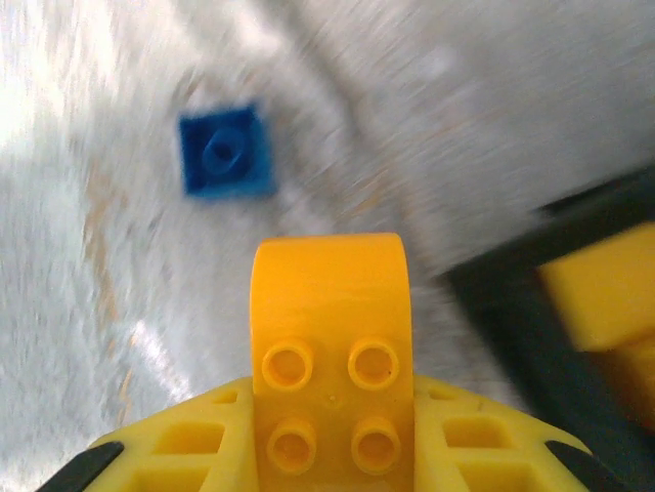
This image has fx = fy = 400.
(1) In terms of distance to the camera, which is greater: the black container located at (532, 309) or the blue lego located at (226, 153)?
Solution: blue lego
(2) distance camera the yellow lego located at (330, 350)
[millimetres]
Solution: 75
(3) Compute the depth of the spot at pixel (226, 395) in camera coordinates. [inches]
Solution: 3.2
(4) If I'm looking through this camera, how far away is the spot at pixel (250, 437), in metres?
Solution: 0.066
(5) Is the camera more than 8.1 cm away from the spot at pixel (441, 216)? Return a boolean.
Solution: true
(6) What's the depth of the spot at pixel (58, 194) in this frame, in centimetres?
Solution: 17.5
